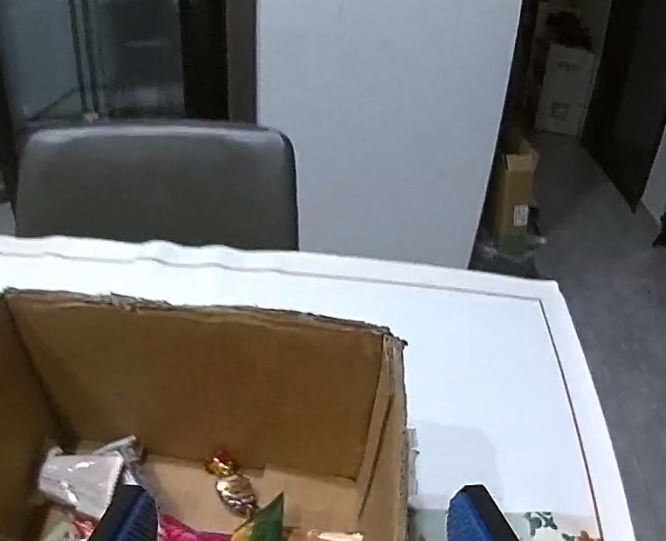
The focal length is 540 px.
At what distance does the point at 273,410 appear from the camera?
1.033ft

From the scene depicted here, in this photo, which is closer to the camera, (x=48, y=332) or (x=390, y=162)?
(x=48, y=332)

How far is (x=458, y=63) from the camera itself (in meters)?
1.182

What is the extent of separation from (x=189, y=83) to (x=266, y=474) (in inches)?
47.84

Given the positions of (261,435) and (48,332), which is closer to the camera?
(48,332)

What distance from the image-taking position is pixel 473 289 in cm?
56.5

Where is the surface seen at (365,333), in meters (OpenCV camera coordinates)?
(0.016, 0.032, 0.272)

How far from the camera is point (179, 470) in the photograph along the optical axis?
13.79 inches

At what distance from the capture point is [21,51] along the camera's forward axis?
1.291 metres

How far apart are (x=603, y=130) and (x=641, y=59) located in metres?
0.574

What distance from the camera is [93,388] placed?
320 millimetres

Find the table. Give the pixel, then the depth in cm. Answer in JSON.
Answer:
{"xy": [477, 291], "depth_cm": 56.3}

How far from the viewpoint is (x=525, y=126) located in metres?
3.251

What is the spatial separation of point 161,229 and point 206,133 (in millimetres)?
129

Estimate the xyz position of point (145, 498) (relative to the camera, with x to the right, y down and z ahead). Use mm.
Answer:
(-40, 48, 102)

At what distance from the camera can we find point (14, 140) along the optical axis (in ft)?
4.721

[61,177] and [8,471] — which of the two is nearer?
[8,471]

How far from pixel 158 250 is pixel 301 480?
336 millimetres

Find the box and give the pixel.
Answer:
(383, 426)
